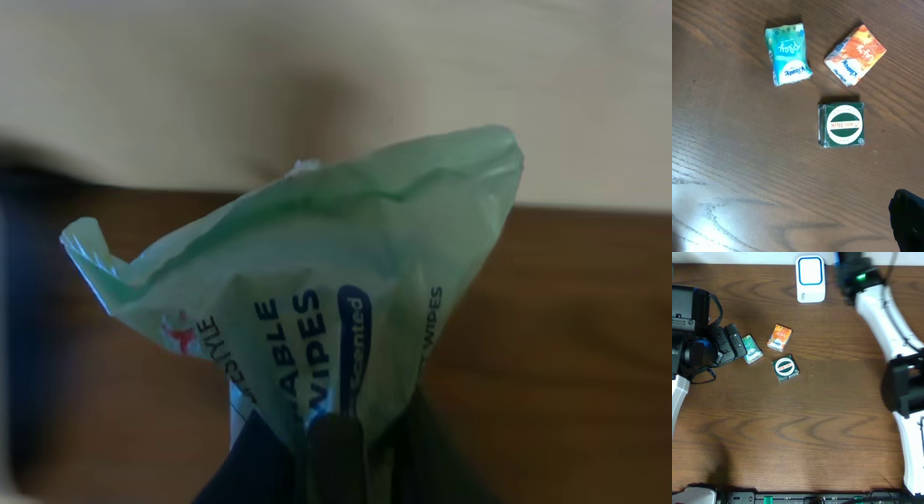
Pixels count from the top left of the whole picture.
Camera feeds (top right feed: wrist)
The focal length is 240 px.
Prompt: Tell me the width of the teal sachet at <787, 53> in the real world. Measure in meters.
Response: about 0.049m

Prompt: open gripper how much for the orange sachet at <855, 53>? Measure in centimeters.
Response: about 7.4cm

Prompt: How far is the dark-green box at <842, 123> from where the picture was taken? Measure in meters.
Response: about 0.342m

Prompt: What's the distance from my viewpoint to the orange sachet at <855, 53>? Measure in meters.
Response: about 0.333m

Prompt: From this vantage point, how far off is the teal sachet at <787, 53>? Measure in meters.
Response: about 0.313m

